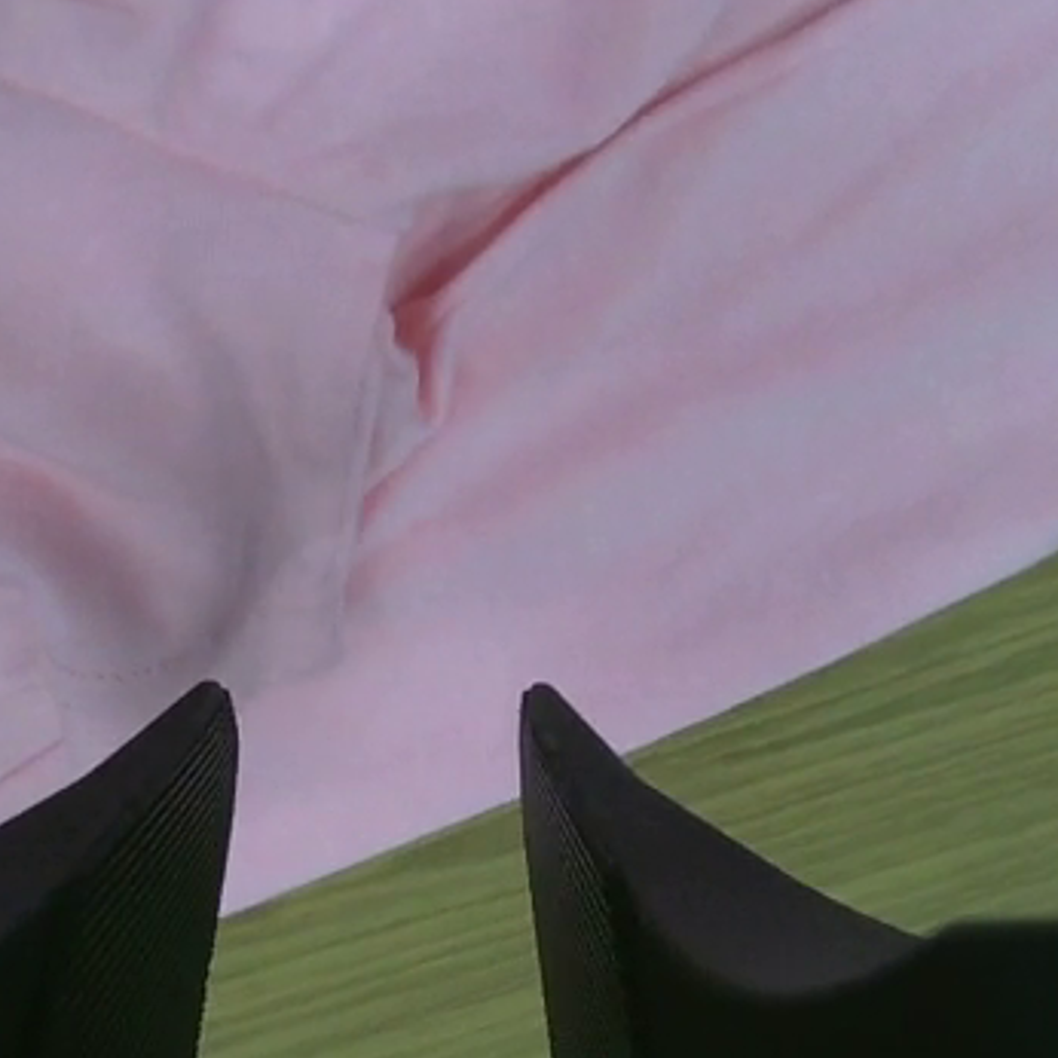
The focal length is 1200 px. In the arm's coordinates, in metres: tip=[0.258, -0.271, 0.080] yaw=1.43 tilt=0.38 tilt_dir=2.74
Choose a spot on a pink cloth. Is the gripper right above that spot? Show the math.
Pink cloth: at (50, 267)
Spot straight below the gripper: (344, 484)
Error right in the picture ≈ -0.044 m
Error up in the picture ≈ 0.039 m
Picture right, in the arm's axes = (cos(yaw), sin(yaw)) = (cos(1.43), sin(1.43)) = (0.140, 0.990)
Picture up, in the arm's axes = (-sin(yaw), cos(yaw)) = (-0.990, 0.140)
Move = error right · picture right + error up · picture up = -0.044 · (0.140, 0.990) + 0.039 · (-0.990, 0.140) = (-0.045, -0.038) m
Goal = tip + move = (0.258, -0.271) + (-0.045, -0.038) = (0.213, -0.309) m
Distance to move = √((-0.045)² + (-0.038)²) = 0.059 m
Lined up (within 0.02 m)? 0.059 ≥ 0.02, so no
